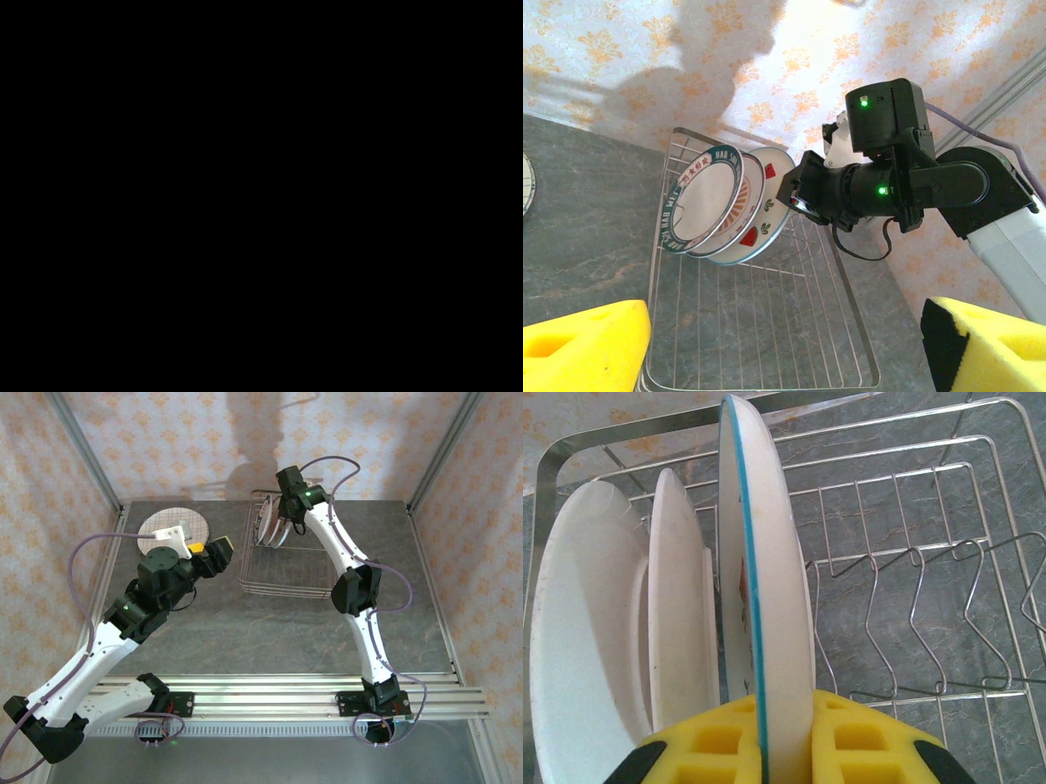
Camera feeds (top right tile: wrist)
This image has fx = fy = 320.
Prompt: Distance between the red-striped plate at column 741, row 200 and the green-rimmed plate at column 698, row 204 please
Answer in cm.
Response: Roughly 7.6 centimetres.

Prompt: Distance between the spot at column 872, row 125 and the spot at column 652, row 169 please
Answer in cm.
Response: Roughly 44.1 centimetres.

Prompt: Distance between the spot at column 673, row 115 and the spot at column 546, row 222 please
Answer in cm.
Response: Roughly 27.4 centimetres.

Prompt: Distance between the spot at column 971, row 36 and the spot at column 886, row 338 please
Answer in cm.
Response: Roughly 62.3 centimetres.

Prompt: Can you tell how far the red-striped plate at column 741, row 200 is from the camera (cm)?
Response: Roughly 45.7 centimetres.

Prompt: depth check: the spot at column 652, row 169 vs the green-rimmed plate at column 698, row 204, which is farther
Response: The spot at column 652, row 169.

